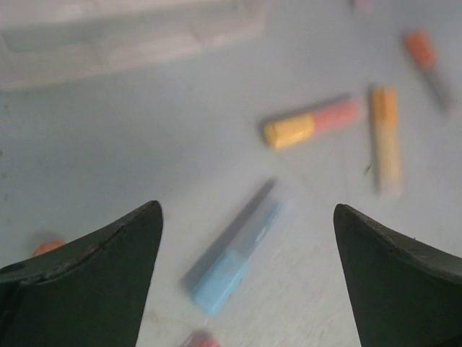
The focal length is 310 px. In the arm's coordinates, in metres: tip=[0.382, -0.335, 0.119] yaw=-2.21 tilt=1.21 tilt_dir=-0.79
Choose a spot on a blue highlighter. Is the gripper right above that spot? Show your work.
Blue highlighter: at (217, 285)
Going straight down, the gripper lands at: (198, 234)
Offset right in the image: about 0.012 m
Offset up in the image: about -0.037 m
Image right, in the arm's axes = (cos(yaw), sin(yaw)) = (cos(-2.21), sin(-2.21)) = (-0.597, -0.803)
Image up, in the arm's axes = (-sin(yaw), cos(yaw)) = (0.803, -0.597)
Move = offset right * image right + offset up * image up = 0.012 * (-0.597, -0.803) + (-0.037) * (0.803, -0.597) = (-0.037, 0.012) m
Goal = tip + move = (0.382, -0.335) + (-0.037, 0.012) = (0.345, -0.323) m
Distance to move = sqrt((-0.037)^2 + 0.012^2) = 0.039 m
Lined up (within 0.02 m)? 0.039 >= 0.02, so no
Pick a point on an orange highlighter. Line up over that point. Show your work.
Orange highlighter: at (287, 131)
Going straight down, the gripper lands at: (198, 234)
Offset right in the image: about 0.070 m
Offset up in the image: about 0.090 m
Image right, in the arm's axes = (cos(yaw), sin(yaw)) = (cos(-2.21), sin(-2.21)) = (-0.597, -0.803)
Image up, in the arm's axes = (-sin(yaw), cos(yaw)) = (0.803, -0.597)
Move = offset right * image right + offset up * image up = 0.070 * (-0.597, -0.803) + 0.090 * (0.803, -0.597) = (0.030, -0.110) m
Goal = tip + move = (0.382, -0.335) + (0.030, -0.110) = (0.412, -0.445) m
Distance to move = sqrt(0.030^2 + (-0.110)^2) = 0.114 m
Lined up already (within 0.02 m)? 0.114 >= 0.02, so no
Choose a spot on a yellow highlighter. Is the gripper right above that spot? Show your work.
Yellow highlighter: at (382, 94)
Going straight down, the gripper lands at: (198, 234)
Offset right in the image: about 0.183 m
Offset up in the image: about 0.150 m
Image right, in the arm's axes = (cos(yaw), sin(yaw)) = (cos(-2.21), sin(-2.21)) = (-0.597, -0.803)
Image up, in the arm's axes = (-sin(yaw), cos(yaw)) = (0.803, -0.597)
Move = offset right * image right + offset up * image up = 0.183 * (-0.597, -0.803) + 0.150 * (0.803, -0.597) = (0.011, -0.236) m
Goal = tip + move = (0.382, -0.335) + (0.011, -0.236) = (0.393, -0.571) m
Distance to move = sqrt(0.011^2 + (-0.236)^2) = 0.236 m
Lined up (within 0.02 m)? 0.236 >= 0.02, so no
